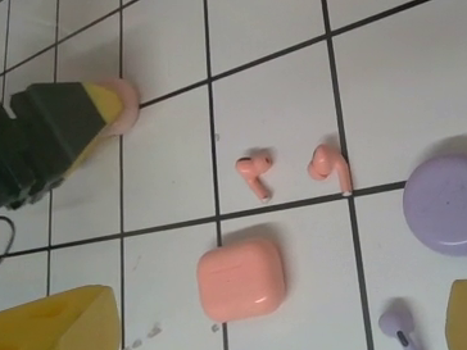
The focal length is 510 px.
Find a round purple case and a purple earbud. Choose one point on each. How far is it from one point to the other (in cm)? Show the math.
Round purple case: at (456, 203), depth ~ 23.7 cm
Purple earbud: at (406, 336), depth ~ 24.7 cm
Difference in the image plane ~ 7.0 cm
Depth difference = 24.7 - 23.7 = 1.0 cm
Distance = sqrt(difference in the image plane**2 + depth difference**2) = sqrt(7.0**2 + 1.0**2) = 7.1 cm
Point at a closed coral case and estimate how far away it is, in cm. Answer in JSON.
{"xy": [241, 278], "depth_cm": 29.9}
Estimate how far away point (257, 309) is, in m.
0.293
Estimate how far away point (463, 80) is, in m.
0.263
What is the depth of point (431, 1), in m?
0.281
